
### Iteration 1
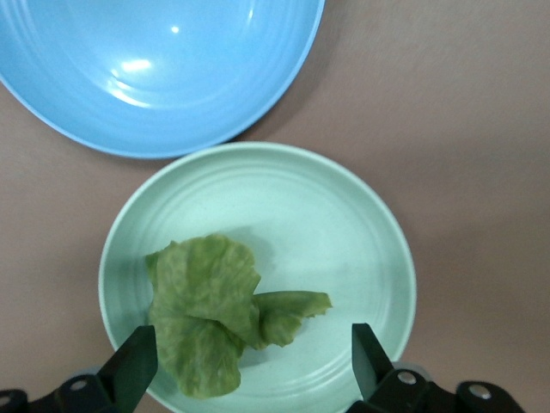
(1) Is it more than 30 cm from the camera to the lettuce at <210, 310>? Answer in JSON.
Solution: {"answer": false}

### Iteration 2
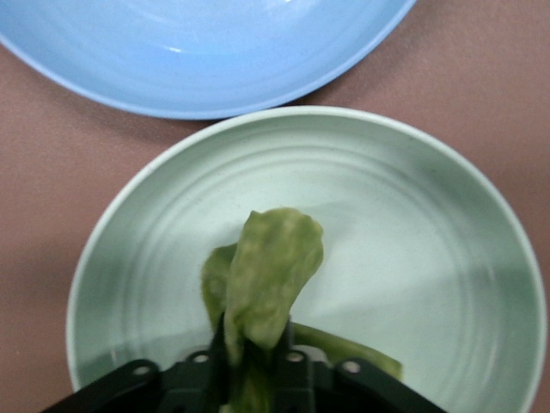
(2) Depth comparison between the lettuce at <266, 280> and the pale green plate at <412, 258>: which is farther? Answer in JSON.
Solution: {"answer": "pale green plate"}
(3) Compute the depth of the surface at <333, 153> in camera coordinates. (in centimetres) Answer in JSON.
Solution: {"answer_cm": 14.2}

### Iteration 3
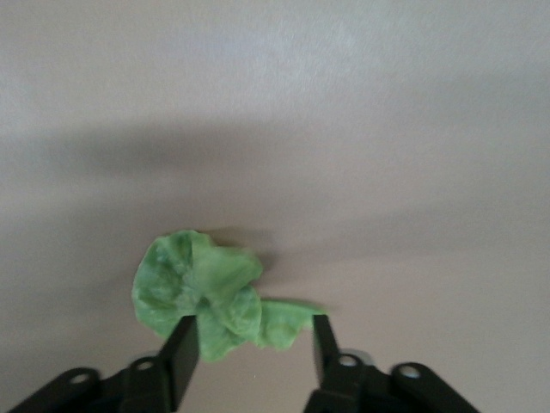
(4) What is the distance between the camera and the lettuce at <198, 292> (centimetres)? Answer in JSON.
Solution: {"answer_cm": 24.5}
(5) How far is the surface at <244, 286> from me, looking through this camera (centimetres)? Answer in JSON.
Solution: {"answer_cm": 24.2}
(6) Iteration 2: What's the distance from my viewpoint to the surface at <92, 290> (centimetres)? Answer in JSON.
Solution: {"answer_cm": 13.8}
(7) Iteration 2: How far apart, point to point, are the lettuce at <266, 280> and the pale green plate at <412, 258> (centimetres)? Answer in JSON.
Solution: {"answer_cm": 7.3}
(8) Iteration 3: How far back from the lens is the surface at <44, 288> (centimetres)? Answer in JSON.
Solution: {"answer_cm": 24.3}
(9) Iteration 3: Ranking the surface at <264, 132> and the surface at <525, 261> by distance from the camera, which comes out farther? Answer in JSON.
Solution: {"answer": "surface at <525, 261>"}
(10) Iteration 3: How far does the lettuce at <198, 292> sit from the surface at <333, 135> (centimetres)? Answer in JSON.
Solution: {"answer_cm": 14.9}
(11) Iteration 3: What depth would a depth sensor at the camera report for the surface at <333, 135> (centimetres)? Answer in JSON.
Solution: {"answer_cm": 22.5}
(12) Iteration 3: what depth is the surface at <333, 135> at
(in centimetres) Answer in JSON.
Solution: {"answer_cm": 22.5}
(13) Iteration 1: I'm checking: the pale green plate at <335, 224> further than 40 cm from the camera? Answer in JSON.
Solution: {"answer": false}
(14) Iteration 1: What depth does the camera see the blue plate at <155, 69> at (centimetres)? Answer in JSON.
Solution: {"answer_cm": 20.0}
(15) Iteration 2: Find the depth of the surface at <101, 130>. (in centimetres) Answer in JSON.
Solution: {"answer_cm": 15.0}
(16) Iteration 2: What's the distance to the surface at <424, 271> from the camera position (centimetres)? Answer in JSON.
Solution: {"answer_cm": 15.5}
